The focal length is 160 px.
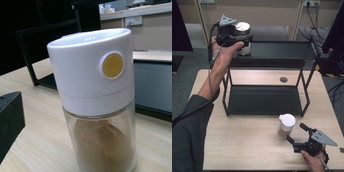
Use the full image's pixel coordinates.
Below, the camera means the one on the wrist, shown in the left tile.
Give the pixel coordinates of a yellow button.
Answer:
[112,65]

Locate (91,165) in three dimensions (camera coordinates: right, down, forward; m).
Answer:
(0.005, 0.075, 0.147)

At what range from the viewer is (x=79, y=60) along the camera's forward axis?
0.327 ft

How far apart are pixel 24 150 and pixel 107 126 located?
150 mm

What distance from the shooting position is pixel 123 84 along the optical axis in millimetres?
114

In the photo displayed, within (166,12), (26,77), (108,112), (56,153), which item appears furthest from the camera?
(166,12)

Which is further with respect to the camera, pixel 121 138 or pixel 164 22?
pixel 164 22

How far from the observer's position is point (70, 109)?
0.410 feet

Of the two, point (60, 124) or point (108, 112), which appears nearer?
point (108, 112)

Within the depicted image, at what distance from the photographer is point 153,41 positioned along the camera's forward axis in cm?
157.9

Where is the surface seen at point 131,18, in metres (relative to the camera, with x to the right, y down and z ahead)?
(0.455, -0.671, 1.561)

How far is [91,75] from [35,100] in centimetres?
27.7

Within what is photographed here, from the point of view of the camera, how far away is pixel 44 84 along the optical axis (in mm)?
410

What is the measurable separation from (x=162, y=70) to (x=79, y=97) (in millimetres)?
323

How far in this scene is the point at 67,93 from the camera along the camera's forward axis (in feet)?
0.386

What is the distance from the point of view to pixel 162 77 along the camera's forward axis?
1.127 ft

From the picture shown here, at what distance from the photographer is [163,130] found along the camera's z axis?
0.211m

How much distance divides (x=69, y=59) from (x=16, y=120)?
0.158ft
